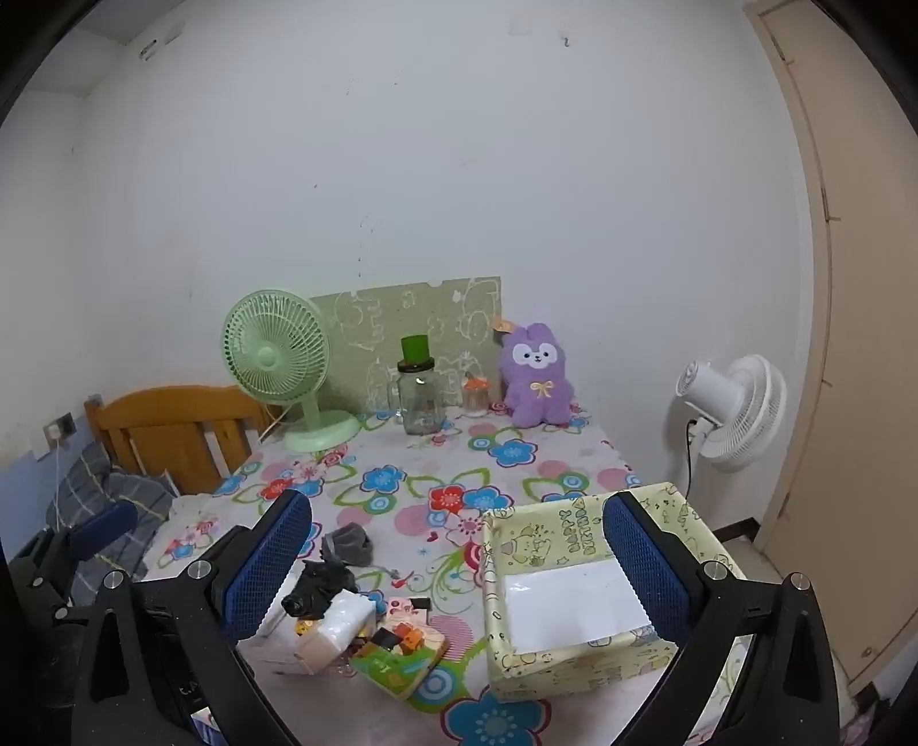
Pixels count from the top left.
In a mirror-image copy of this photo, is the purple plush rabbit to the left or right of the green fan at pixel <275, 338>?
left
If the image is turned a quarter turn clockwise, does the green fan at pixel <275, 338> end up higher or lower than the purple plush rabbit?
higher
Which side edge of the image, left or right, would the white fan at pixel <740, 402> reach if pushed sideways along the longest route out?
left
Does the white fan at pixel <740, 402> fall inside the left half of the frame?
no
